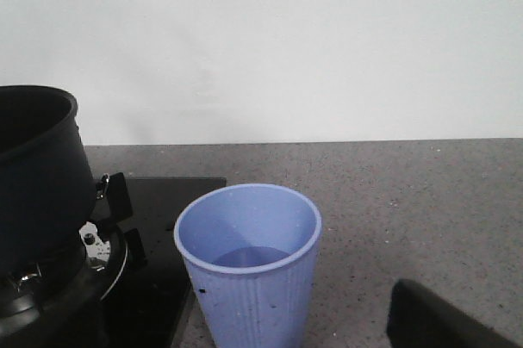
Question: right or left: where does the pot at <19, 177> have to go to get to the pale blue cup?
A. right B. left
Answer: A.

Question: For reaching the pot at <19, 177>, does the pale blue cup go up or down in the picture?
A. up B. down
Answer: A.

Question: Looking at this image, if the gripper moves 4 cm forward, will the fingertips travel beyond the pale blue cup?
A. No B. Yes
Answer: A.

